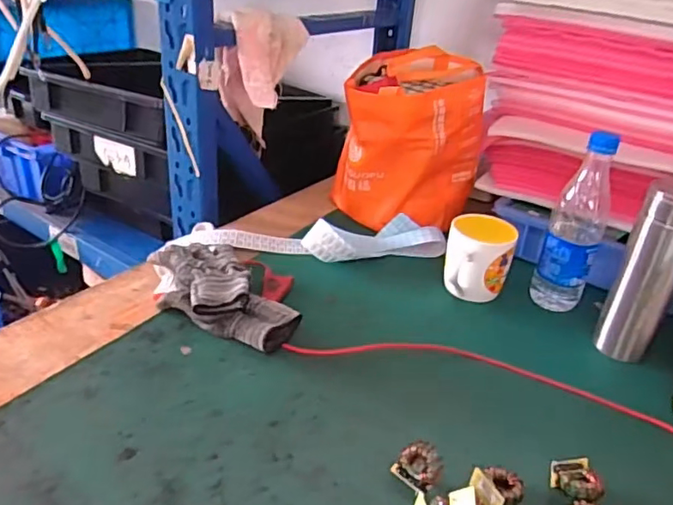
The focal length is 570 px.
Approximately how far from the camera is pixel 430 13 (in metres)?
1.17

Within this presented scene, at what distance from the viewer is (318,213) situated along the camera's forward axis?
0.92m

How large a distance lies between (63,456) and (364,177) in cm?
53.4

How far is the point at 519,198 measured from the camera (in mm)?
851

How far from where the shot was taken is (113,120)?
0.95 metres

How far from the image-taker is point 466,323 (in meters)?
0.75

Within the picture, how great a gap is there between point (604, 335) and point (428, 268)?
228 mm

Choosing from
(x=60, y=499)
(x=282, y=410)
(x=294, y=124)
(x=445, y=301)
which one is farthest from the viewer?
(x=294, y=124)

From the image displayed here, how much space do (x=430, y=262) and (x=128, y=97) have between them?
1.781 ft

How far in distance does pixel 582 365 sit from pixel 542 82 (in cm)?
42.3

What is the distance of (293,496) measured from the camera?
46.7 centimetres

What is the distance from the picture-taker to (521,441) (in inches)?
20.45

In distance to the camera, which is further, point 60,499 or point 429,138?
point 429,138

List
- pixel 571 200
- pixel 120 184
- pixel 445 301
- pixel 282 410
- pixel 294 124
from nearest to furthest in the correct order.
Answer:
1. pixel 282 410
2. pixel 571 200
3. pixel 445 301
4. pixel 120 184
5. pixel 294 124

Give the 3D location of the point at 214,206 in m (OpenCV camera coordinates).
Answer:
(-0.188, -0.070, 0.875)

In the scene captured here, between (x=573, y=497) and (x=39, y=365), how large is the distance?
1.673 ft

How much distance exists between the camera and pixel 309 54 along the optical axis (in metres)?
1.29

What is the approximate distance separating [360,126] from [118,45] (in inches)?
45.17

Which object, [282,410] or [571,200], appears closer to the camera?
[282,410]

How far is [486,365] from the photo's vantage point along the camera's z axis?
58.2cm

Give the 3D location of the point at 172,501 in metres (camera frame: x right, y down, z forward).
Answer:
(-0.131, 0.198, 0.455)

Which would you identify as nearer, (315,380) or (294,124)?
(315,380)

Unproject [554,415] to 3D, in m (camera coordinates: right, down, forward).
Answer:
(0.205, 0.153, 0.537)
